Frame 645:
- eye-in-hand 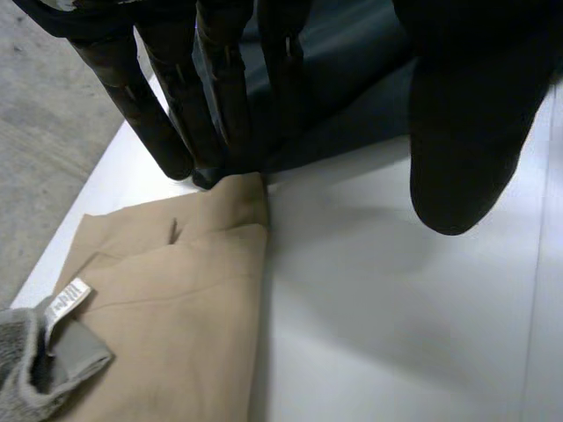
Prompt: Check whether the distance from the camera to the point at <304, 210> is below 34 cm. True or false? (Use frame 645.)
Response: true

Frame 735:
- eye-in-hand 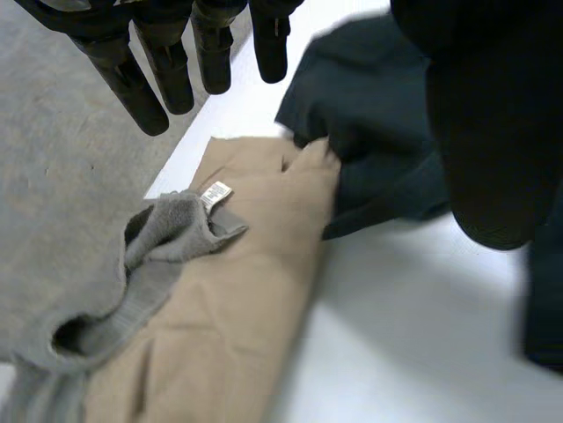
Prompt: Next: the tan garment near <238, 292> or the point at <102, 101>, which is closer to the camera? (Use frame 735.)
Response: tan garment near <238, 292>

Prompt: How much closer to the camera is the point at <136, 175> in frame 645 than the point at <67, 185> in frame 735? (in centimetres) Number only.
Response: 16.8

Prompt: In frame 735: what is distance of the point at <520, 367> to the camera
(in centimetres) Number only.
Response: 17.5

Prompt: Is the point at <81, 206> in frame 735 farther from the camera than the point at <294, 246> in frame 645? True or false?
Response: true

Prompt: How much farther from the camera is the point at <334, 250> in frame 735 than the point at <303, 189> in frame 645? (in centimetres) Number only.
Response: 9.1

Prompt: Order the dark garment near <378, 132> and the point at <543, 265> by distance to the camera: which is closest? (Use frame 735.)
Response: point at <543, 265>

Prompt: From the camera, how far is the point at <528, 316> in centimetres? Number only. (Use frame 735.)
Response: 18.1

